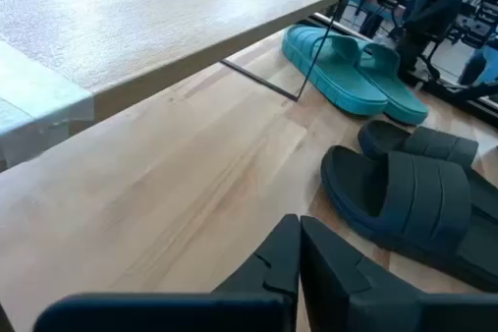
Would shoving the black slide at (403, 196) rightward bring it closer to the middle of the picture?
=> no
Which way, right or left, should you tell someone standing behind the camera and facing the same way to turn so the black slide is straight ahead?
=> right
